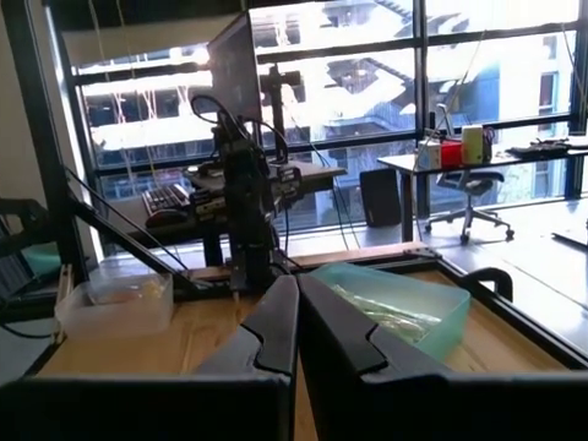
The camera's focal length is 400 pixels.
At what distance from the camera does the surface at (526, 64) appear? 376.0 cm.
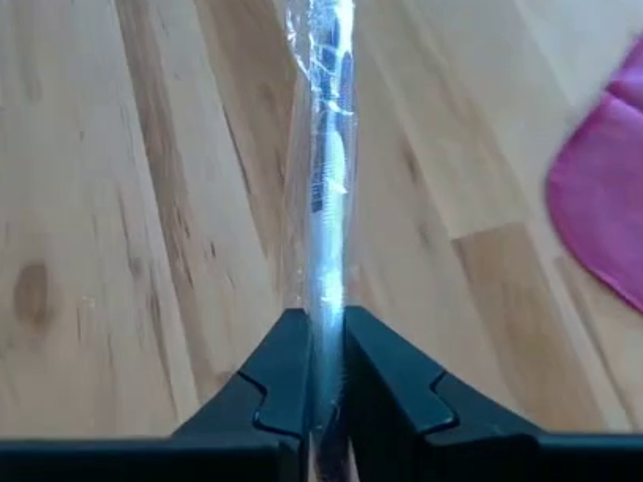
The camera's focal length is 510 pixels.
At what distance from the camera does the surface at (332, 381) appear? 9.5 cm.
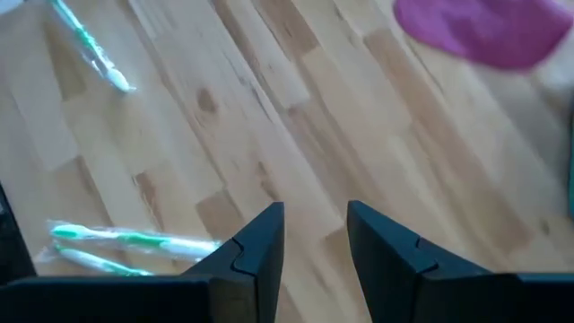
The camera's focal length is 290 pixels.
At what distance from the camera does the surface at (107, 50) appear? 35.6 cm.
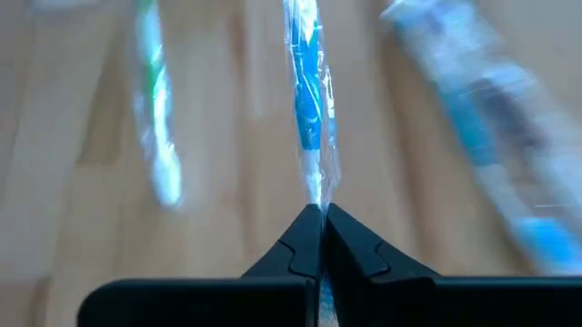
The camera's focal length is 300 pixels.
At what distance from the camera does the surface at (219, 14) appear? 22.3 cm.
